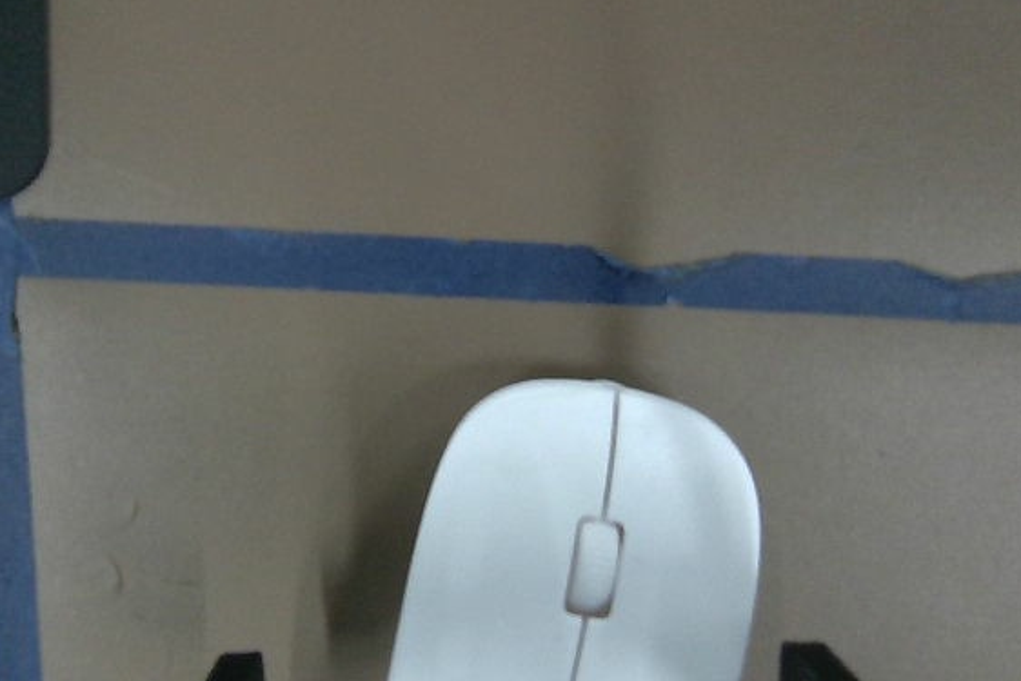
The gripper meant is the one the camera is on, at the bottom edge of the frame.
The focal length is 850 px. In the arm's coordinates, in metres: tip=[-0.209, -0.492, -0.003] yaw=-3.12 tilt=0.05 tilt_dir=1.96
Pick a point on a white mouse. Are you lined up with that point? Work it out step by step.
White mouse: pixel (582, 587)
Going straight down, the gripper lands at: (516, 665)
Offset right in the image ≈ 0.009 m
Offset up in the image ≈ 0.025 m
Image right, in the arm's axes = (cos(yaw), sin(yaw)) = (cos(-3.12), sin(-3.12)) = (-1.000, -0.022)
Image up, in the arm's axes = (-sin(yaw), cos(yaw)) = (0.022, -1.000)
Move = offset right · image right + offset up · image up = 0.009 · (-1.000, -0.022) + 0.025 · (0.022, -1.000) = (-0.008, -0.025) m
New position = tip + move = (-0.209, -0.492) + (-0.008, -0.025) = (-0.217, -0.517) m
Length of the move = √((-0.008)² + (-0.025)²) = 0.026 m
Lined up (within 0.02 m)? 0.026 ≥ 0.02, so no
